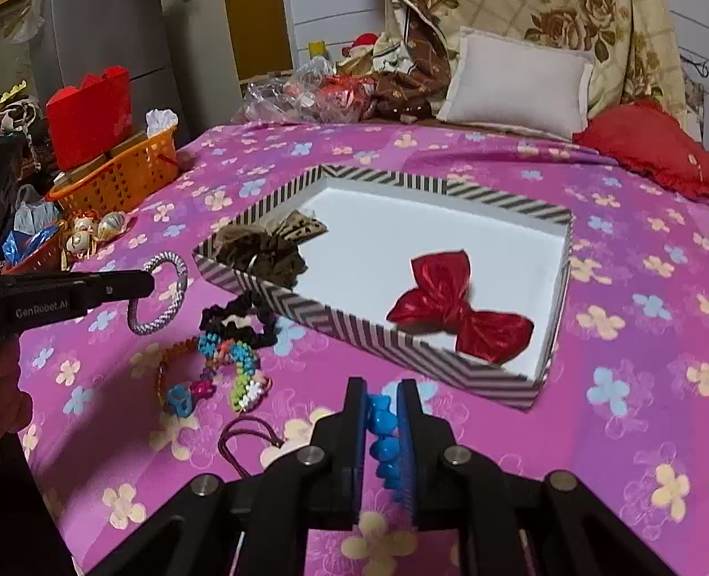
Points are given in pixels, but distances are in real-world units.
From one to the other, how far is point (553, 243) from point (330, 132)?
1.935ft

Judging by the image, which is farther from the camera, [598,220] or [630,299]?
[598,220]

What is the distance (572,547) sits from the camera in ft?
0.120

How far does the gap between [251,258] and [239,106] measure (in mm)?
1484

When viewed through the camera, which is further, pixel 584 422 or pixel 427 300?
pixel 427 300

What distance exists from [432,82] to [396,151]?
1.498 feet

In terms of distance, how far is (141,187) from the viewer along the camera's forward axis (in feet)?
1.971

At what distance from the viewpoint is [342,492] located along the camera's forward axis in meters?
0.063

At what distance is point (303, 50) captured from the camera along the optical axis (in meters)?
1.136

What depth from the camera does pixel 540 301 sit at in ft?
0.832

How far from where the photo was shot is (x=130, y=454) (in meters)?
0.193

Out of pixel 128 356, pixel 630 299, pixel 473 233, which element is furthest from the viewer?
pixel 473 233

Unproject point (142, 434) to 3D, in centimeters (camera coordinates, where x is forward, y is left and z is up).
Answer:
(20.6, 16.2, -10.8)

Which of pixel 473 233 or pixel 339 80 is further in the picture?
pixel 339 80

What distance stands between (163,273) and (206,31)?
5.271 feet

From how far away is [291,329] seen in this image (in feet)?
0.889

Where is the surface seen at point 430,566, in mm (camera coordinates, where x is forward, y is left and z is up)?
(127, -36, -139)

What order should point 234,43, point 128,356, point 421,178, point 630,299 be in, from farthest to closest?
point 234,43 > point 421,178 > point 128,356 > point 630,299

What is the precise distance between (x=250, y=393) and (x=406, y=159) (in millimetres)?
403

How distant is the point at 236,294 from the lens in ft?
1.030

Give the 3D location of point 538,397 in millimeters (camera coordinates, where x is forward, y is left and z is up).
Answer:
(191, -119, -71)

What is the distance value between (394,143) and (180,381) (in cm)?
54.5

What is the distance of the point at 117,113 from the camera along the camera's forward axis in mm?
515
